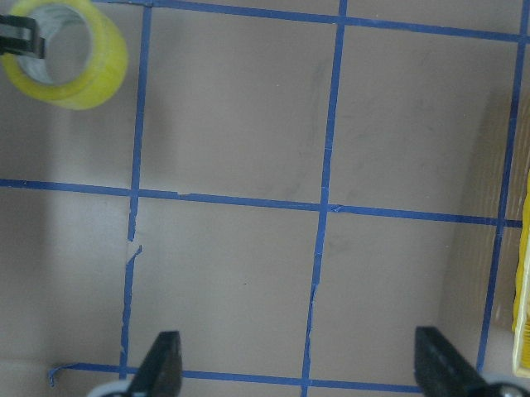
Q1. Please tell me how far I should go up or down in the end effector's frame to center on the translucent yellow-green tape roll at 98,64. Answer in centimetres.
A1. up 17.3cm

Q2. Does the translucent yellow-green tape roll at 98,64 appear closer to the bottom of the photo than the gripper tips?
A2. no

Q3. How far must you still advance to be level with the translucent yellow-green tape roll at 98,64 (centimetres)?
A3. 25.6cm

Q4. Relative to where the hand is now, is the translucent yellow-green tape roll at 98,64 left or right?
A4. left

